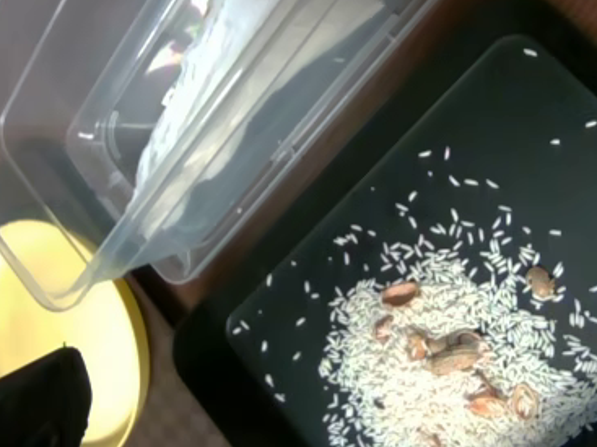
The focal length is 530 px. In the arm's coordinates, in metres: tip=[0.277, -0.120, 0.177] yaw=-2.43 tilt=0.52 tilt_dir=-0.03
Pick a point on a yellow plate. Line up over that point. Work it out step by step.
Yellow plate: at (12, 330)
Where the gripper would land: (485, 244)
Offset right in the image ~ -0.357 m
Offset up in the image ~ -0.094 m
Image right, in the arm's axes = (cos(yaw), sin(yaw)) = (cos(-2.43), sin(-2.43)) = (-0.757, -0.653)
Image up, in the arm's axes = (-sin(yaw), cos(yaw)) = (0.653, -0.757)
Move = offset right * image right + offset up * image up = -0.357 * (-0.757, -0.653) + (-0.094) * (0.653, -0.757) = (0.209, 0.304) m
Goal = tip + move = (0.277, -0.120) + (0.209, 0.304) = (0.486, 0.184) m
Distance to move = sqrt(0.209**2 + 0.304**2) = 0.369 m
Already lined up (within 0.02 m)? 0.369 >= 0.02, so no
